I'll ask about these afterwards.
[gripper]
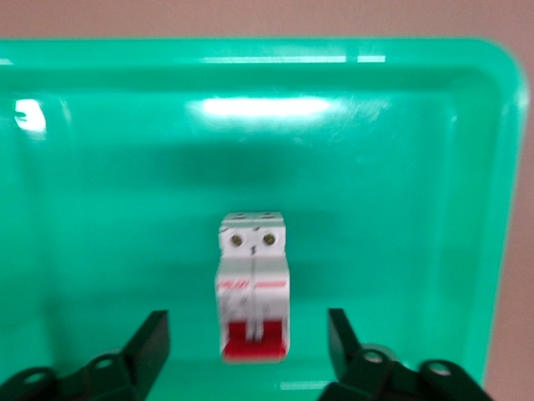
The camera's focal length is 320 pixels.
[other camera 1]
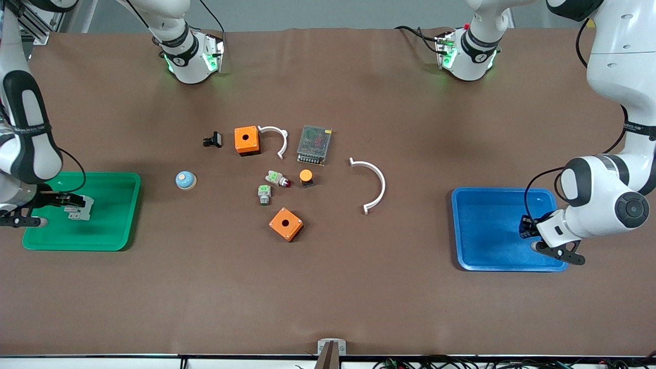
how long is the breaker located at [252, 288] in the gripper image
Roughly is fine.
close to 0.09 m
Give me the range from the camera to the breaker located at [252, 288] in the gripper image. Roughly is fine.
That's 0.16 m.
